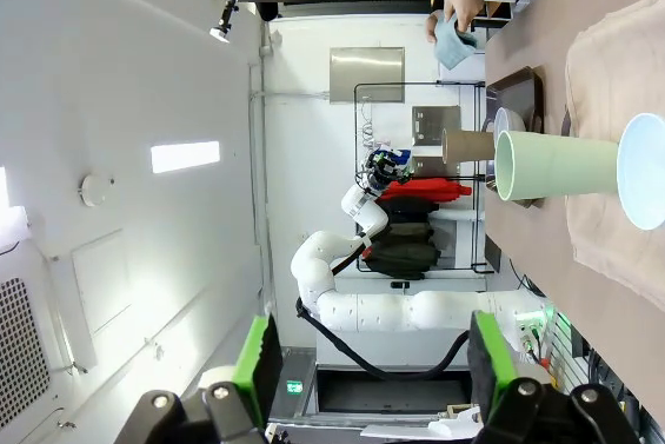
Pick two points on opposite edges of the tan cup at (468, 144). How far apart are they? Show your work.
True size ≈ 7.1 cm
Endpoints: (468, 131), (468, 160)
Apparent size = 160 − 131 = 29 px
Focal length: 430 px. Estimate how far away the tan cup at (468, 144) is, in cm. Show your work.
Distance from the camera = focal length × true size ÷ apparent size = 430 × 7.1 ÷ 29 = 105.3 cm
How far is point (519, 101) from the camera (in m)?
0.887
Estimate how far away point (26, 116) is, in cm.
136.1
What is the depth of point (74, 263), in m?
1.713
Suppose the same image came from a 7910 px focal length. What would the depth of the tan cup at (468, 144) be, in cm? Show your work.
Distance from the camera = focal length × true size ÷ apparent size = 7910 × 7.1 ÷ 29 = 1936.6 cm
